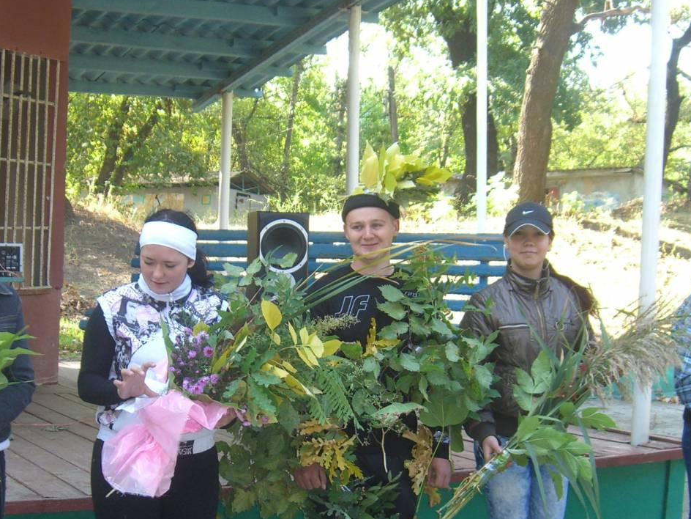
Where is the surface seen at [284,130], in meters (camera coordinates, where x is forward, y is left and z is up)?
(42.23, 2.52, 5.28)

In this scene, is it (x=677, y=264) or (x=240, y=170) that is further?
(x=240, y=170)

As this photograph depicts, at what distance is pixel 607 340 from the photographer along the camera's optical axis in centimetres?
386

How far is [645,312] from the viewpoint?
12.7ft

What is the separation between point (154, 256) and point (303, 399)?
27.0 inches

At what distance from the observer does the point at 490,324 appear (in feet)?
13.0

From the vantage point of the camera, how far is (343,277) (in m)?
3.72

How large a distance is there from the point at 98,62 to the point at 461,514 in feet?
23.1

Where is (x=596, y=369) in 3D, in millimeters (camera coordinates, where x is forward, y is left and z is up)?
(3794, -907, -401)

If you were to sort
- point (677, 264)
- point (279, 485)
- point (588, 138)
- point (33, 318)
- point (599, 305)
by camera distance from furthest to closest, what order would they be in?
point (588, 138)
point (677, 264)
point (33, 318)
point (599, 305)
point (279, 485)

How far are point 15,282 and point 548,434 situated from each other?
13.4 feet

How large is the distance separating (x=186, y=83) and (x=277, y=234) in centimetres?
727

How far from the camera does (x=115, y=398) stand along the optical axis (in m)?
3.24

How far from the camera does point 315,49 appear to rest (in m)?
9.87

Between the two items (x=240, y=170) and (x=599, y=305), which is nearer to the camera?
(x=599, y=305)

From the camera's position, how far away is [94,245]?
71.7ft

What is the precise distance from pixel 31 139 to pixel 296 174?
115 ft

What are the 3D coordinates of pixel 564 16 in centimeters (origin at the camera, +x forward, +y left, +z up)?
(1645, -337, 375)

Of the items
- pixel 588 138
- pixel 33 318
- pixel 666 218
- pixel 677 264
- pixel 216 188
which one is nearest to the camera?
pixel 33 318

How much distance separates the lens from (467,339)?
371cm

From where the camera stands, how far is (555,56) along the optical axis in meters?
16.7

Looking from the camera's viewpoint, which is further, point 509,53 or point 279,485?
point 509,53

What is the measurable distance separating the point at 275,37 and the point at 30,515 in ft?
22.0
